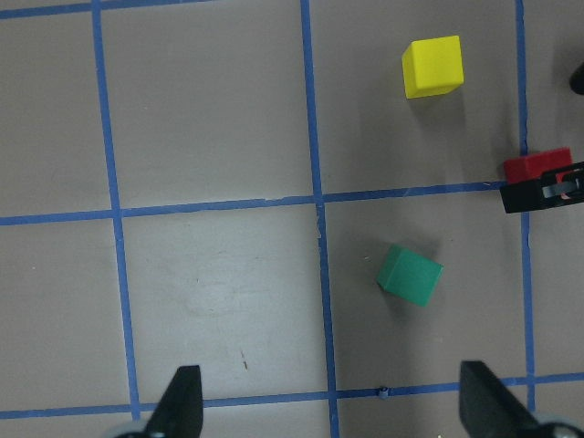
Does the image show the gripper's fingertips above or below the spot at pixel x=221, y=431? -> The gripper's fingertips appear above the spot at pixel x=221, y=431 in the image.
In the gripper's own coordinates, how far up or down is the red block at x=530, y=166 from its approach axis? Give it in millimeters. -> The gripper should go 84 millimeters up.
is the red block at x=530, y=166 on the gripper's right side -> yes
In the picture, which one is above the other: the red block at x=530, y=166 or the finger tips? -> In the picture, the red block at x=530, y=166 is above the finger tips.
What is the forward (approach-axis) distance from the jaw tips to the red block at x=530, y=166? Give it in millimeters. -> The red block at x=530, y=166 is 295 millimeters ahead.
